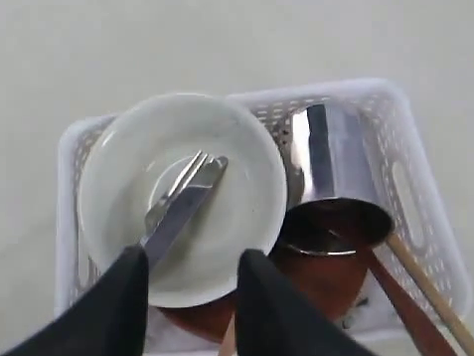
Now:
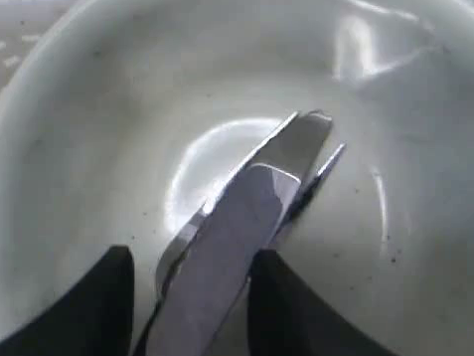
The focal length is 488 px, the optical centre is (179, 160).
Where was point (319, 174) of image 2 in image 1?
[222, 179]
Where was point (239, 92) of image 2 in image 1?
[186, 148]
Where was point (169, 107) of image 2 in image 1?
[156, 157]
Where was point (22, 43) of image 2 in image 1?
[95, 134]
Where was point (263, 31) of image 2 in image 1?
[190, 122]
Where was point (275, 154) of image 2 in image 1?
[202, 172]
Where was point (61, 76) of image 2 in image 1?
[112, 145]
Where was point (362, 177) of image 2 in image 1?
[239, 179]
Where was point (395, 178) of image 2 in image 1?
[250, 177]
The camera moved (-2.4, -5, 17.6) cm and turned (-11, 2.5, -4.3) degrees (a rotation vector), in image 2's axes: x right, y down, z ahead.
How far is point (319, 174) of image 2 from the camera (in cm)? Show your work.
In image 1: (222, 179)
Lens distortion: small
With the camera's turn undone = (222, 179) rotated by (11, -2.5, 4.3) degrees = (203, 87)
Disparity in x = 203 − 319 = -116 px
Pixels from centre = 203 − 179 = 24 px
Depth = (focal length × move right − pixels from centre × move ahead) / disparity = (488 × (-2.4) − 24 × 17.6) / (-116) = (-1171.2 − 422.4) / (-116) = -1593.6 / (-116) = 13.7 cm
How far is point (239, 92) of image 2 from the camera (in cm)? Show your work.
In image 1: (186, 148)
Lens distortion: small
With the camera's turn undone = (186, 148) rotated by (11, -2.5, 4.3) degrees = (169, 52)
Disparity in x = 169 − 239 = -70 px
Pixels from centre = 169 − 179 = -10 px
Depth = (focal length × move right − pixels from centre × move ahead) / disparity = (488 × (-2.4) − (-10) × 17.6) / (-70) = (-1171.2 − (-176)) / (-70) = -995.2 / (-70) = 14.2 cm
